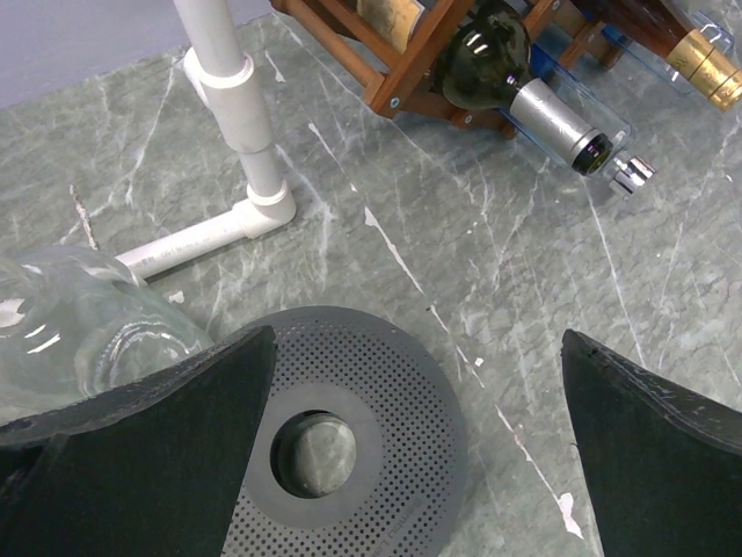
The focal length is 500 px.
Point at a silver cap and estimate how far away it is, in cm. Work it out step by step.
Location: (634, 171)
Opposite edges: (612, 187), (640, 159)
Size in the image = √((640 − 612)² + (187 − 159)²) = 40 px
Real size ≈ 3.1 cm
Distance from the camera = focal length × real size ÷ size in the image = 500 × 3.1 ÷ 40 = 38.8 cm
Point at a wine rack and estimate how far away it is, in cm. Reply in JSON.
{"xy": [399, 92], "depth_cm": 31.8}
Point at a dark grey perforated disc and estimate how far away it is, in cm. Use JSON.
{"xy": [357, 371], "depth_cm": 34.2}
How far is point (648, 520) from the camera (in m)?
0.088
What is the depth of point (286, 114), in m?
0.503
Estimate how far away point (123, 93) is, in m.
0.499
